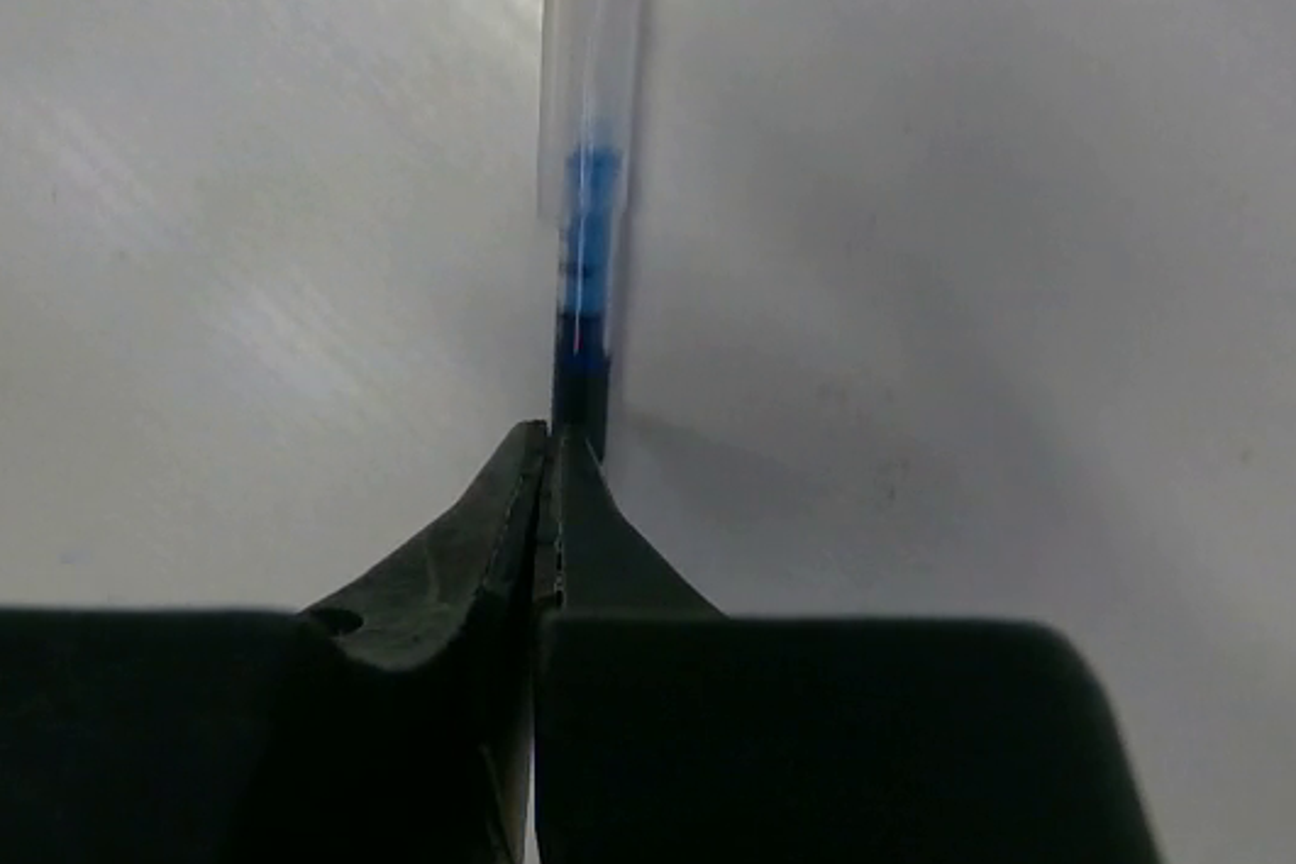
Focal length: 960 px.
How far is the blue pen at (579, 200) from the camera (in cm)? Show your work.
Actual size ~ 1.4 cm
Edge pixels: (541, 198), (626, 203)
Size in pixels = sqrt((626 - 541)**2 + (203 - 198)**2) = 85 px
Distance = focal length * actual size / size in pixels = 960 * 1.4 / 85 = 15.8 cm
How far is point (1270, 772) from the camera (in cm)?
17.5
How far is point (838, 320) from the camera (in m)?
0.158
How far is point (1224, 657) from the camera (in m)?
0.169
